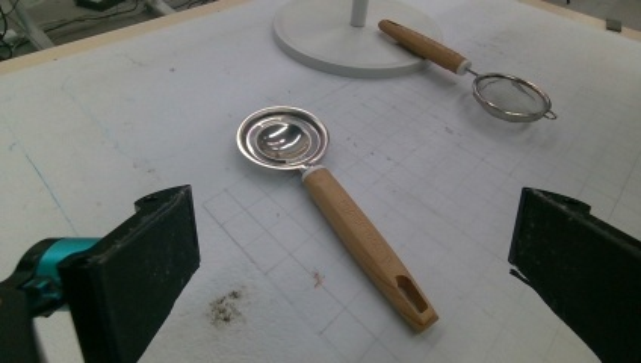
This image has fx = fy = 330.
What's the spatial distance between the wooden handle seen at (363, 241) and the scoop seen at (281, 136)? No need to be exact. Tell me briefly.
About 0.11 metres.

How wide do my fingers need to spread to hold the wooden handle seen at (363, 241)? No need to be exact. Tell me briefly.
roughly 0.02 metres

What's the real length of the wooden handle seen at (363, 241), longest dimension? No need to be exact. Answer in a sentence.
I'd say 0.12 metres.

Range to the scoop seen at (281, 136)? No need to be exact. Answer in a sentence.
Its depth is about 0.26 metres.

